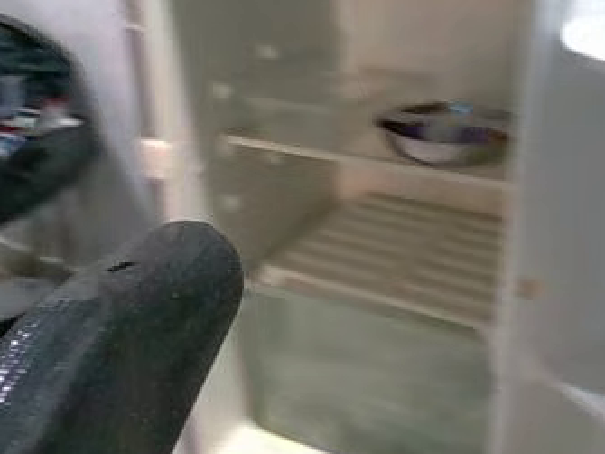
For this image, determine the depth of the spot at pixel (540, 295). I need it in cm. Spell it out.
forty-three centimetres
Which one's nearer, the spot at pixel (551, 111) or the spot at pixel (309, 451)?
the spot at pixel (551, 111)
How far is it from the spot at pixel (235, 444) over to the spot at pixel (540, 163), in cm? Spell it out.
sixty-eight centimetres
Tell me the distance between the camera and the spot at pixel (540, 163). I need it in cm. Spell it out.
forty centimetres
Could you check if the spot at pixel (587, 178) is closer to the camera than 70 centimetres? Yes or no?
yes
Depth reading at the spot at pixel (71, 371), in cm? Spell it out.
seven centimetres
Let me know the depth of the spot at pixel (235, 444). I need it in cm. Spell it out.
ninety-six centimetres
